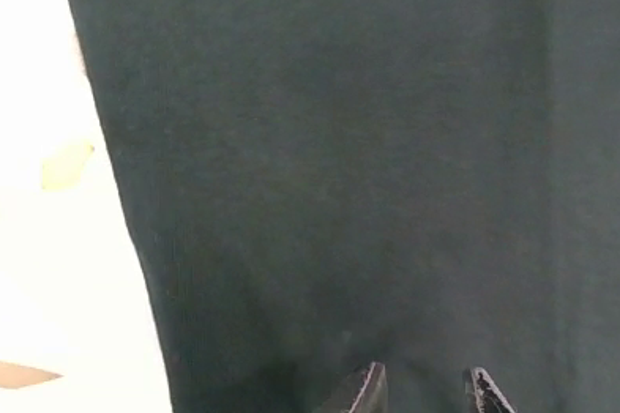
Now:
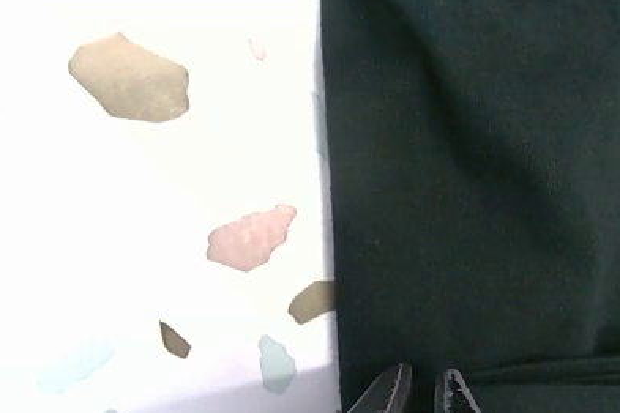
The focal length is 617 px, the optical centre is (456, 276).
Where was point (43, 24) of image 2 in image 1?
out of view
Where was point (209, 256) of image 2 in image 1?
out of view
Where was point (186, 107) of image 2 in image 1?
out of view
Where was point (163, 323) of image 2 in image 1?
out of view
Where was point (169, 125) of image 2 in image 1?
out of view
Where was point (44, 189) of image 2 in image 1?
out of view
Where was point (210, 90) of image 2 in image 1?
out of view
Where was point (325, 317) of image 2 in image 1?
out of view
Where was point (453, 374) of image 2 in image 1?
on the gripper
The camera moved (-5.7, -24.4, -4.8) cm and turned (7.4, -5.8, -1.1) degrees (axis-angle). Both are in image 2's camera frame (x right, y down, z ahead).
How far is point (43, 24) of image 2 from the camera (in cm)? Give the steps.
Match in image 1: out of view, so can't triangulate
Depth ~ 11.1 cm
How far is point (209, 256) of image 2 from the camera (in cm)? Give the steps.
Match in image 1: out of view, so can't triangulate
Depth ~ 13.0 cm
